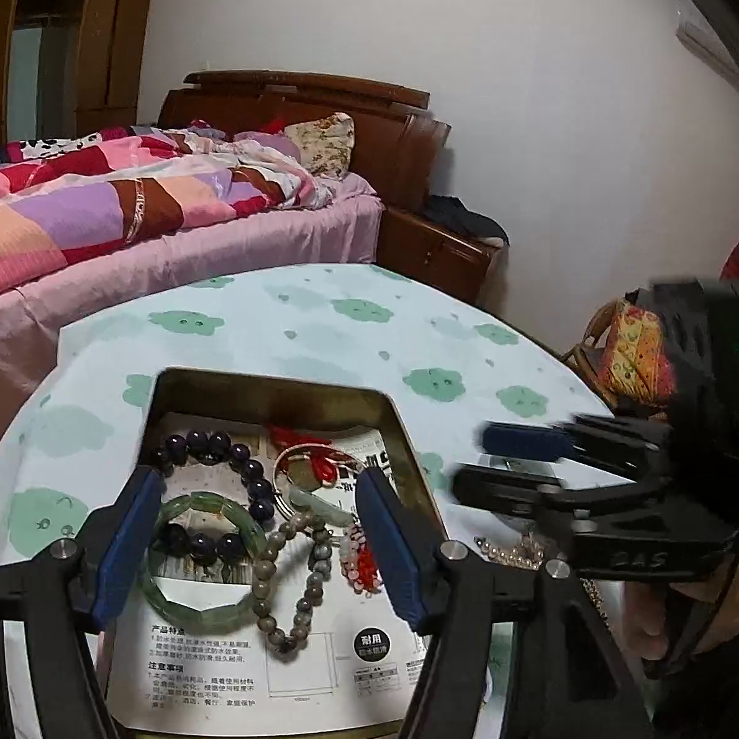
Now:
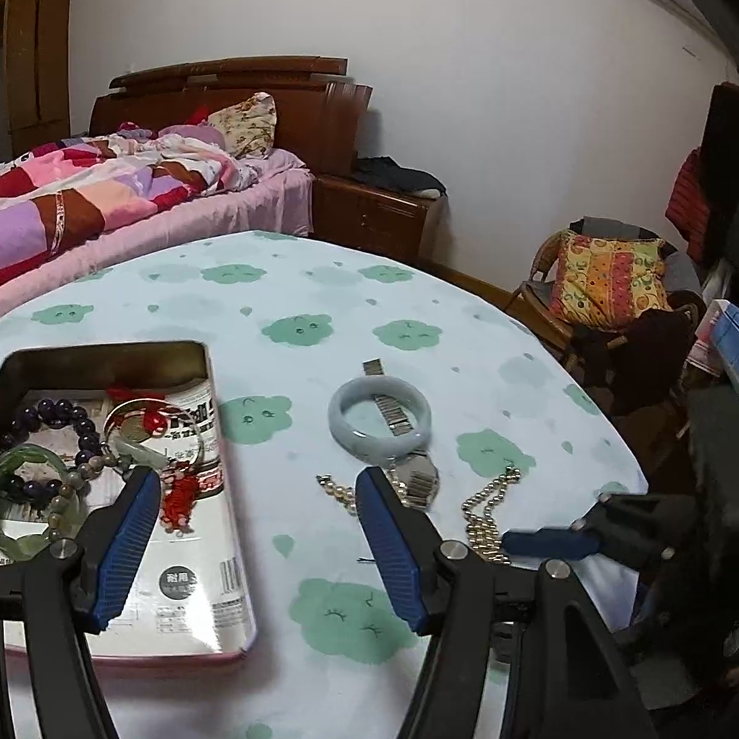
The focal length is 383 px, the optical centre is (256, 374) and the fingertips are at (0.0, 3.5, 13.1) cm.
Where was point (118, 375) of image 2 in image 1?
[276, 410]
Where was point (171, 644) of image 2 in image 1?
[369, 707]
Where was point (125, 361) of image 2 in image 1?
[289, 397]
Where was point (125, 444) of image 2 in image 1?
[300, 494]
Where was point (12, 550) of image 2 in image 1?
[181, 617]
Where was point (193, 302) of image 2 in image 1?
[329, 334]
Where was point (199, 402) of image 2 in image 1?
[368, 452]
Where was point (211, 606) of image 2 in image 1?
[405, 665]
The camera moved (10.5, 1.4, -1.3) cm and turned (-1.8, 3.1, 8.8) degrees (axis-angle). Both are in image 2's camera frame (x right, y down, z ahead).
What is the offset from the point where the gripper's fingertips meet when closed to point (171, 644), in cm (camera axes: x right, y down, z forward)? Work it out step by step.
In image 1: (369, 707)
Lens distortion: too large to triangulate
Depth ≈ 13.8 cm
Right of the camera ≈ -3.8 cm
Down from the camera ≈ 12.2 cm
Offset = (right, down, depth) - fingertips = (-3.8, 12.2, 13.8) - (0.0, 3.5, 13.1) = (-3.8, 8.7, 0.7) cm
Between the fingers? no
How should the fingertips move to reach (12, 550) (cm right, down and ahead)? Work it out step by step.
In image 1: (181, 617)
Lens distortion: too large to triangulate
Depth ≈ 15.2 cm
Right of the camera ≈ -12.5 cm
Down from the camera ≈ 9.1 cm
Offset = (right, down, depth) - fingertips = (-12.5, 9.1, 15.2) - (0.0, 3.5, 13.1) = (-12.5, 5.6, 2.1) cm
Between the fingers? no
